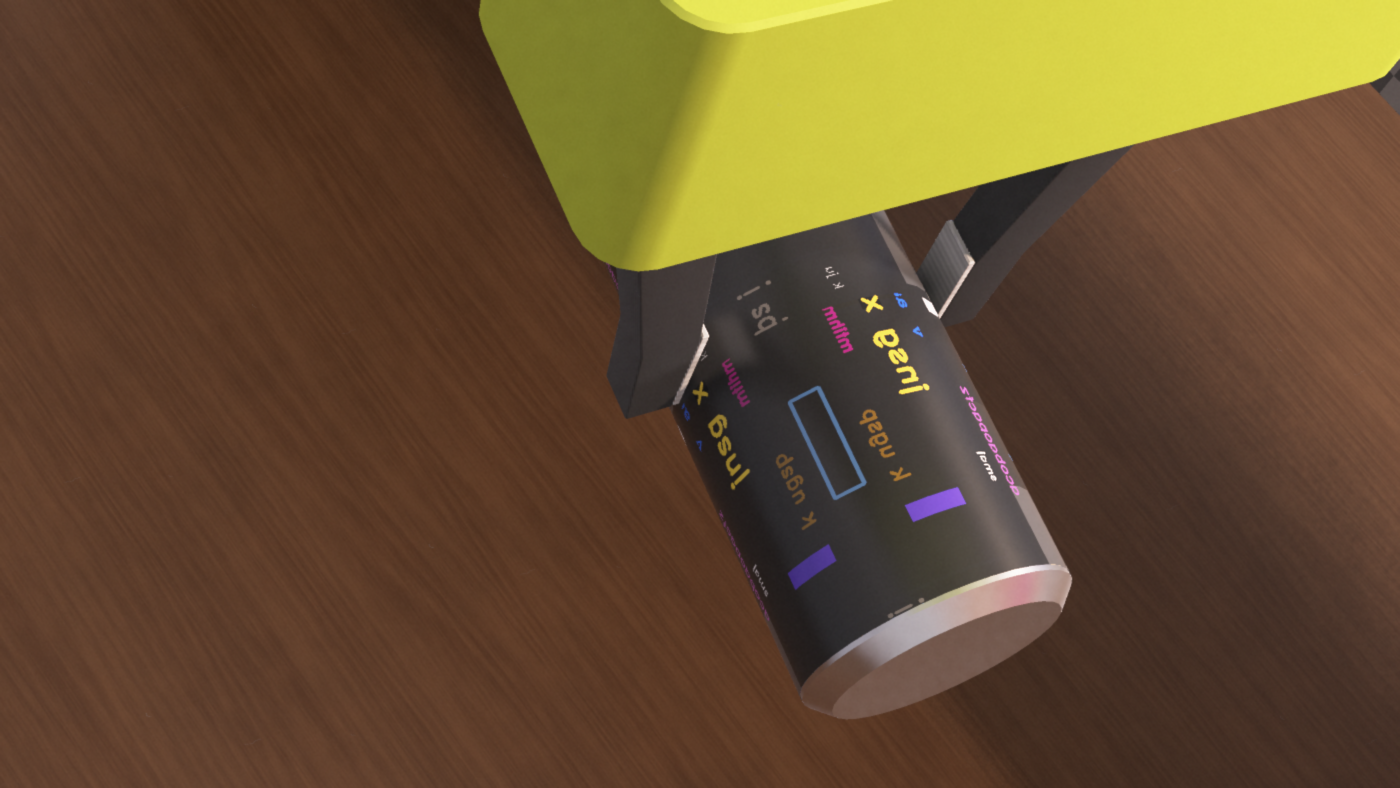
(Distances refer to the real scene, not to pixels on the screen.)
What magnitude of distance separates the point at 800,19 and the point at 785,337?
13.8 cm

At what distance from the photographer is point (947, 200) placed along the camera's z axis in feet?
5.166

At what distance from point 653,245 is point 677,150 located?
0.023 meters

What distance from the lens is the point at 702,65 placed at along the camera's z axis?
0.856ft

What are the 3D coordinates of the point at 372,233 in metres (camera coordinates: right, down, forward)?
(-0.216, -0.106, 1.461)

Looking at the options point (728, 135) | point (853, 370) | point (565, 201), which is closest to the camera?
point (728, 135)

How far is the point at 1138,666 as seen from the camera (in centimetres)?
143.3

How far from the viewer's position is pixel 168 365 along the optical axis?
4.546 ft

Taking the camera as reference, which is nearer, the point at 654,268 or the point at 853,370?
the point at 654,268

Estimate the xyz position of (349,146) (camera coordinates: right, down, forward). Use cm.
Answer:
(-23.5, -16.6, 148.9)

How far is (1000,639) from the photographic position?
1.304 ft

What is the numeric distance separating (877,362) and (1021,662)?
1056 millimetres

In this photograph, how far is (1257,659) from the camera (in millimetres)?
1455

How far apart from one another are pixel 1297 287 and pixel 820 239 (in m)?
1.274

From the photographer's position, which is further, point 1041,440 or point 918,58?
point 1041,440

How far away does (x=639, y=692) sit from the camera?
1351 millimetres

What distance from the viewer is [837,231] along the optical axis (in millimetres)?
402

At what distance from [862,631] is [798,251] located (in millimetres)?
70

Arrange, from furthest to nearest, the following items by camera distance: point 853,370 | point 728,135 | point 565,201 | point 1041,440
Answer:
point 1041,440 → point 853,370 → point 565,201 → point 728,135

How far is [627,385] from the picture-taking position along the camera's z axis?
1.301 feet

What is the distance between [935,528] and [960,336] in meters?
1.155

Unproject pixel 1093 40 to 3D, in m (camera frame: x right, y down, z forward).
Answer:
(0.052, -0.047, 0.294)

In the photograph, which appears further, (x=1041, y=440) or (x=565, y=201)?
(x=1041, y=440)
